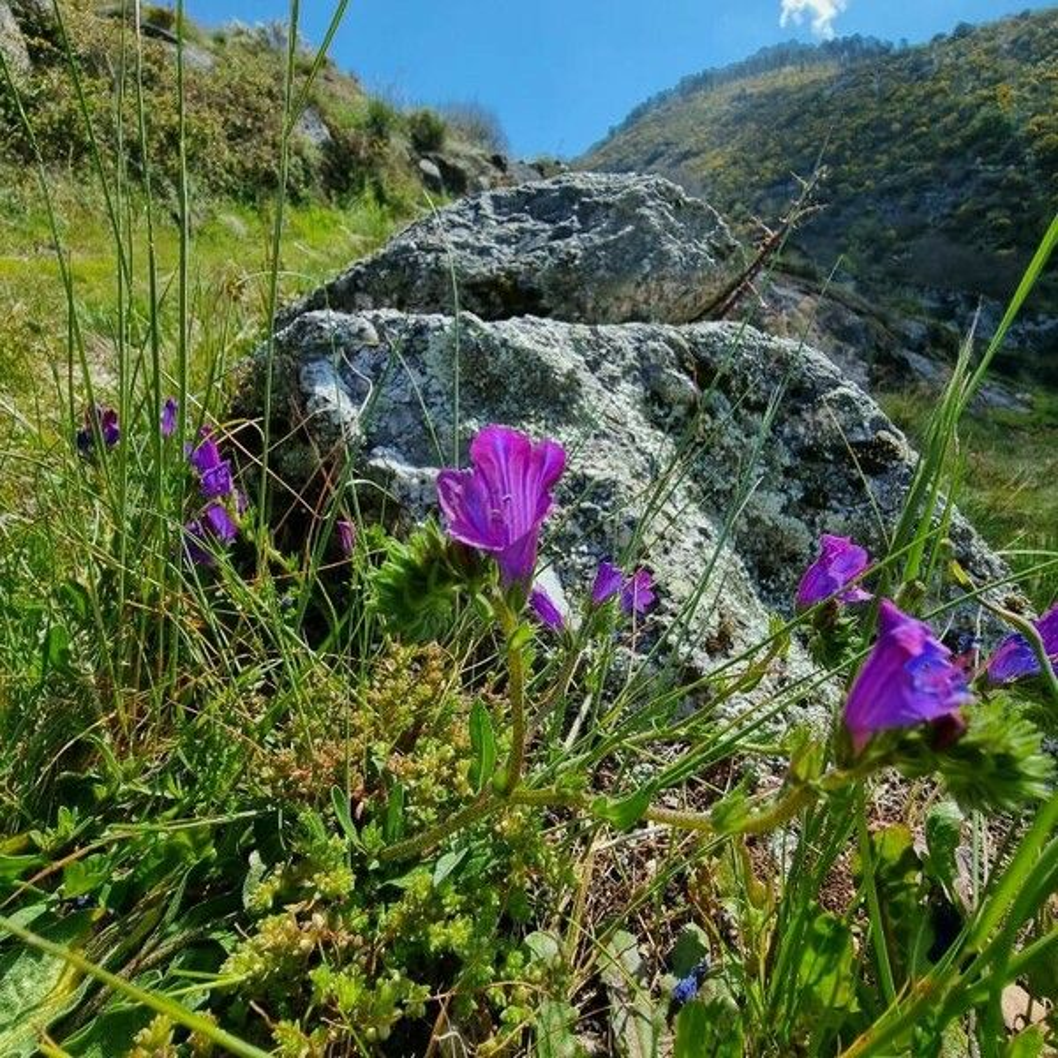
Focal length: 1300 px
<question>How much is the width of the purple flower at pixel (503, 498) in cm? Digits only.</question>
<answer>2.2</answer>
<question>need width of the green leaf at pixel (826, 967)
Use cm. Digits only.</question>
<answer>1.2</answer>
